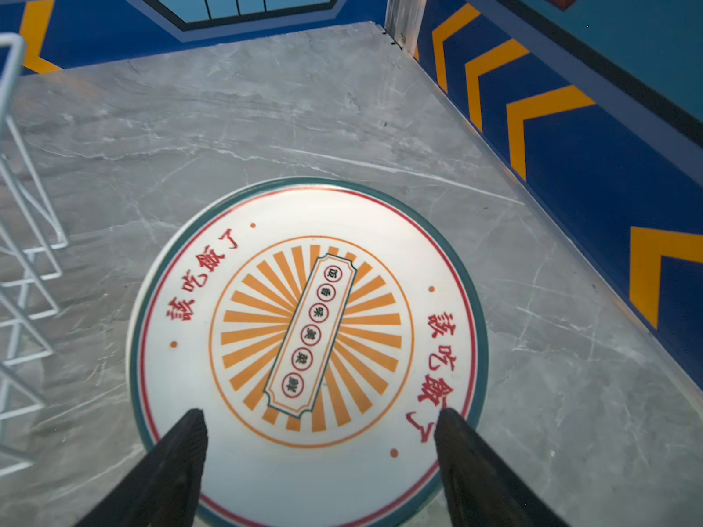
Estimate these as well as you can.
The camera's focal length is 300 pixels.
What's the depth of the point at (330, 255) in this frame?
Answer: 0.188m
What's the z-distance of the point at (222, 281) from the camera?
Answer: 0.173m
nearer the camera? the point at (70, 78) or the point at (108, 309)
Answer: The point at (108, 309)
